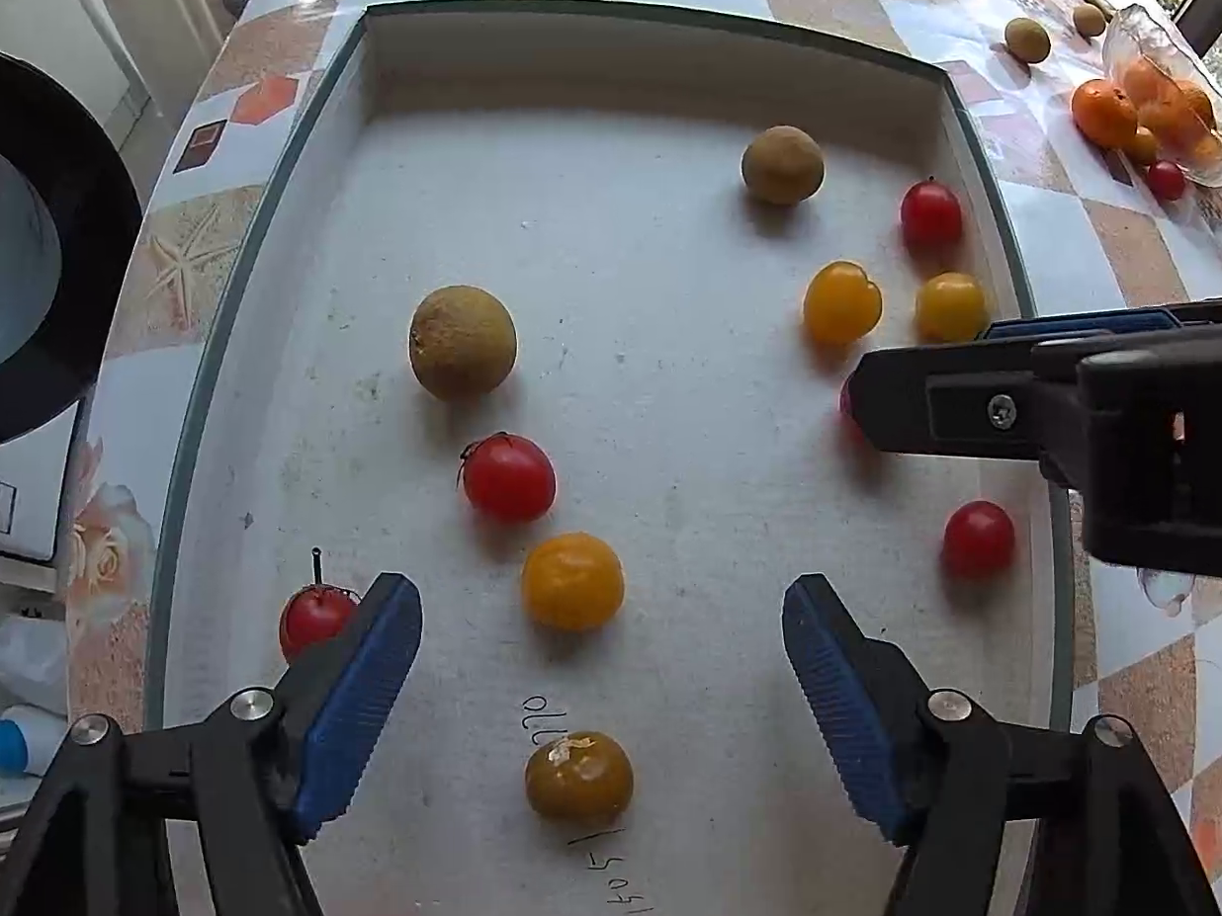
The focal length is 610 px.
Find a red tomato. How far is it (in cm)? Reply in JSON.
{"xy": [509, 479], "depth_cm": 13.2}
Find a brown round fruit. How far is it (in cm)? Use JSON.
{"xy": [460, 332], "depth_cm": 13.3}
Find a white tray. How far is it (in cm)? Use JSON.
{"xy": [548, 154], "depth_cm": 18.2}
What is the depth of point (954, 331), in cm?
15.5
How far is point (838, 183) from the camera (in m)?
0.18
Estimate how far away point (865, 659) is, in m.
0.08
